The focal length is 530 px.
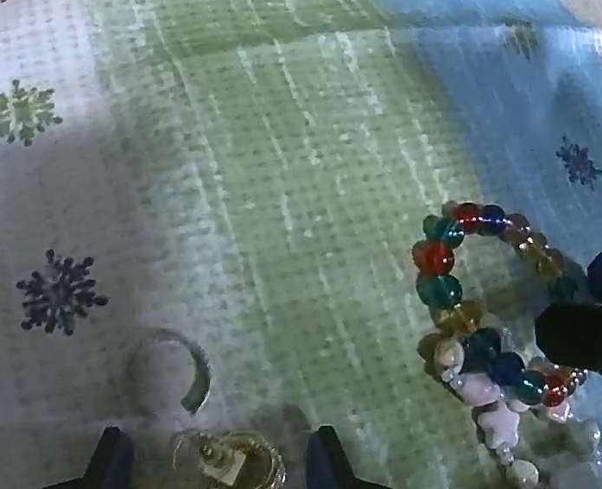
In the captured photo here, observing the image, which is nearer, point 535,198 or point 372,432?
point 372,432

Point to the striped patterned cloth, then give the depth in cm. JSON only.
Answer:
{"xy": [123, 91], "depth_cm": 14.8}

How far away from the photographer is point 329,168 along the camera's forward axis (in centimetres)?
15.5

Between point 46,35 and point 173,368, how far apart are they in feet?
0.379

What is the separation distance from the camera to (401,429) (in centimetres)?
13.1

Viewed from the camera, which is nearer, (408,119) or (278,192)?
(278,192)

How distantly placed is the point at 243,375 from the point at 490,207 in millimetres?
96

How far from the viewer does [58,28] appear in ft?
0.499

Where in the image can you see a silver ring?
[167, 367]

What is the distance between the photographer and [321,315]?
13.7cm

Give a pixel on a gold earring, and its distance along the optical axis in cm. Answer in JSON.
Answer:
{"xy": [228, 468], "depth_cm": 11.6}

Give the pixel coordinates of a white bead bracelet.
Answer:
(541,449)

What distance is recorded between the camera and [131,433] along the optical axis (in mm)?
113

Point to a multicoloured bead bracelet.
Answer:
(470, 308)

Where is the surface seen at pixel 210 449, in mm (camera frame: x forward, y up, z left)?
(117, -48, 21)

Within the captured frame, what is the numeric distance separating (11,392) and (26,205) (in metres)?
0.050

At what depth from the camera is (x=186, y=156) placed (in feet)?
0.474

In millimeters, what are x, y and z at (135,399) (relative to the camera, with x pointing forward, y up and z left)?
(116, -36, 39)

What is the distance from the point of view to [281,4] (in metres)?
0.177

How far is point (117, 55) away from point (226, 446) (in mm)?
120

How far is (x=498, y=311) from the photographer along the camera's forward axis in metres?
0.152

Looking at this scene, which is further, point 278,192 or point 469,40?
point 469,40
